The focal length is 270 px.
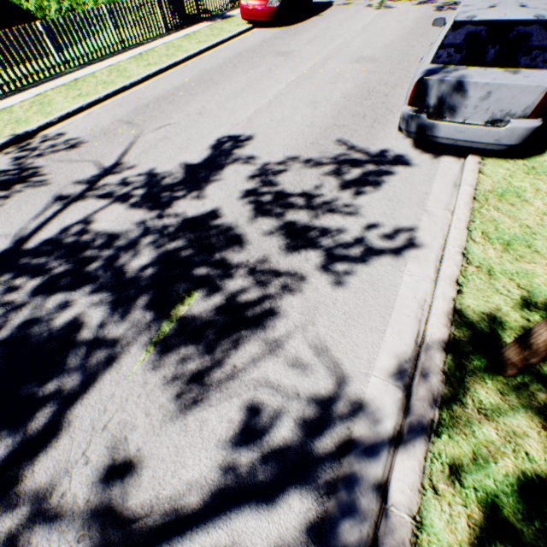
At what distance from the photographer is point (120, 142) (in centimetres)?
581

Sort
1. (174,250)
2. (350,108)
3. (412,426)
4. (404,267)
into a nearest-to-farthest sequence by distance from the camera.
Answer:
1. (412,426)
2. (404,267)
3. (174,250)
4. (350,108)

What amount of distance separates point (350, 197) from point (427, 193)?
1.13 m

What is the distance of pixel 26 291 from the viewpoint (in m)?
3.41

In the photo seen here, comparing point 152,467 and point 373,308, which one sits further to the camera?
point 373,308

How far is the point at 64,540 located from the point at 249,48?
1257cm

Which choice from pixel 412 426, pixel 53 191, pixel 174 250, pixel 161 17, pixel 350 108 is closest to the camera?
pixel 412 426

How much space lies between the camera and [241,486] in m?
2.08

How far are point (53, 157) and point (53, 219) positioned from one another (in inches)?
89.4

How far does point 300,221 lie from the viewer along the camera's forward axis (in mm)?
3865

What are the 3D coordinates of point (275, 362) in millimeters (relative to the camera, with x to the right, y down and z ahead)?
(21, 864, 2646)

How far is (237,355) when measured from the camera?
2721mm

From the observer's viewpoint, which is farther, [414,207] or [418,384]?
[414,207]

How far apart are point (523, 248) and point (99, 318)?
4912 millimetres

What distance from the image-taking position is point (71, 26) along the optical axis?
905 centimetres

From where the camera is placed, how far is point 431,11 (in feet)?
36.6

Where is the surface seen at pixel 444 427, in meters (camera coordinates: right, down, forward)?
(1.33, 1.20, 2.12)

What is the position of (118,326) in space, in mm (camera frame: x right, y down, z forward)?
(-1705, 587, 3006)

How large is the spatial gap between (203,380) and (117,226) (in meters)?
2.82

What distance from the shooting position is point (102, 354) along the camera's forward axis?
2.82 meters

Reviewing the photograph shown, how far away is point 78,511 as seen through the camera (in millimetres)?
2049

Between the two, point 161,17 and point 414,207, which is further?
point 161,17

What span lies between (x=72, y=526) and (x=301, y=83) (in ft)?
29.1
